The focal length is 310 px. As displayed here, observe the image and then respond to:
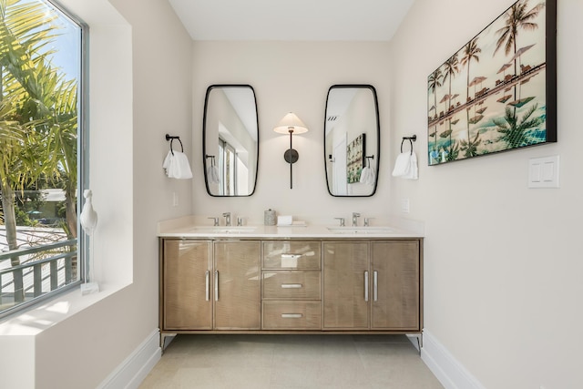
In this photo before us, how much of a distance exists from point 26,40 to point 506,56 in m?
2.08

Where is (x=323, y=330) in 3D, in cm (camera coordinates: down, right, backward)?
(96, 23, -221)

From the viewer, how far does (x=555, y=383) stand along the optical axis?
112 centimetres

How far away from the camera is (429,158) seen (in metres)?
2.05

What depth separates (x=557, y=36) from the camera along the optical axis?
3.59ft

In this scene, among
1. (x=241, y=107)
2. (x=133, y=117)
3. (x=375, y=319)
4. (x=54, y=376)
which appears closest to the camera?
(x=54, y=376)

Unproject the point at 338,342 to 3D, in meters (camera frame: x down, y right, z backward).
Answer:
(1.12, 0.36, -2.37)

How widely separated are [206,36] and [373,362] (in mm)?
2933

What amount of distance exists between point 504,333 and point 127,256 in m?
1.97

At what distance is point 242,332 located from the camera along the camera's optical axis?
2219 millimetres

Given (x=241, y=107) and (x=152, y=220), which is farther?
(x=241, y=107)

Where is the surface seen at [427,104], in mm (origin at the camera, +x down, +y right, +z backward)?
(-604, 912, -2088)

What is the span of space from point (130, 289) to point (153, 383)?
60 cm

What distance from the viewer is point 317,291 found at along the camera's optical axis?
2207mm

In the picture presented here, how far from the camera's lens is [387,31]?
8.84ft

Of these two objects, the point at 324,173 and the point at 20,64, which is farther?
the point at 324,173

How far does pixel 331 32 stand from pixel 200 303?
2439mm

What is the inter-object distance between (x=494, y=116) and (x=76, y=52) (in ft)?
7.05

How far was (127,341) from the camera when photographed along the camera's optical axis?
5.89 ft

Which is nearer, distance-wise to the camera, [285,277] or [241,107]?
[285,277]

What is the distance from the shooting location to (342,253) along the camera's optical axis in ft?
7.25

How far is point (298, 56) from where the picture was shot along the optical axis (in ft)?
9.34

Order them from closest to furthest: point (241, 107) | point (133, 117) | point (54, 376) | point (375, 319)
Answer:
point (54, 376) → point (133, 117) → point (375, 319) → point (241, 107)
